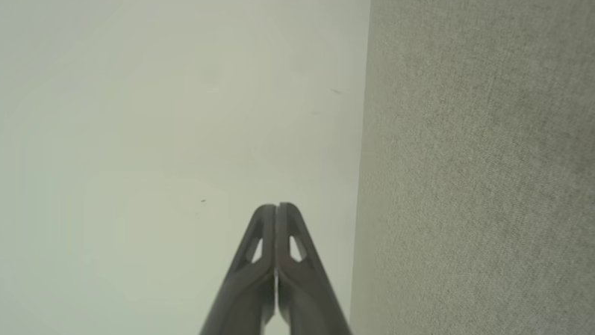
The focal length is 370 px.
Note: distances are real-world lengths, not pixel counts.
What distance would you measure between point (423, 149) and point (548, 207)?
0.124 meters

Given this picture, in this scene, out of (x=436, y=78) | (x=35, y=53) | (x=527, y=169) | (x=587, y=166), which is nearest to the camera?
(x=587, y=166)

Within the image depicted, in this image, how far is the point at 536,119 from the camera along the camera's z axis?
15.9 centimetres

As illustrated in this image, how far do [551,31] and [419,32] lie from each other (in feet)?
0.442

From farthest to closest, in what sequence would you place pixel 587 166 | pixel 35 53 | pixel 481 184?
pixel 35 53 > pixel 481 184 > pixel 587 166

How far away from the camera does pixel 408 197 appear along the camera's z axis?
296mm

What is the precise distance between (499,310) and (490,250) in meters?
0.031

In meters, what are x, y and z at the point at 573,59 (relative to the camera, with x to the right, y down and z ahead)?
(0.103, -0.040, 0.141)

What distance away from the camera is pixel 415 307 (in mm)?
283

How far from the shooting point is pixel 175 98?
0.412m

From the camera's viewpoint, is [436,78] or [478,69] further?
[436,78]

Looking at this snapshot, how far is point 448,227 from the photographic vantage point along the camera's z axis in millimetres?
234

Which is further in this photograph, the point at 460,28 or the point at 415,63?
the point at 415,63

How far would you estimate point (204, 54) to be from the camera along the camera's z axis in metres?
0.409

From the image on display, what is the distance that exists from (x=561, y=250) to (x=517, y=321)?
0.154 ft

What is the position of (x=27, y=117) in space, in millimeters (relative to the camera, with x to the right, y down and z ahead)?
(-289, -53, 390)

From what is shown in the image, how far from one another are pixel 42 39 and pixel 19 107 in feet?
0.249

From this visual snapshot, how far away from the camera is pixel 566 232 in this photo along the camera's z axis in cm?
14.3

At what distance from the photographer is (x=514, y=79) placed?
0.173 meters

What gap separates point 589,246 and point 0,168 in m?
0.512

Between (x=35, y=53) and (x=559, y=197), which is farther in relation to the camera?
(x=35, y=53)

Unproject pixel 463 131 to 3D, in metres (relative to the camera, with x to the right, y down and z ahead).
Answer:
(0.096, -0.020, 0.217)

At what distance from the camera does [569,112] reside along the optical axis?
14.2 cm
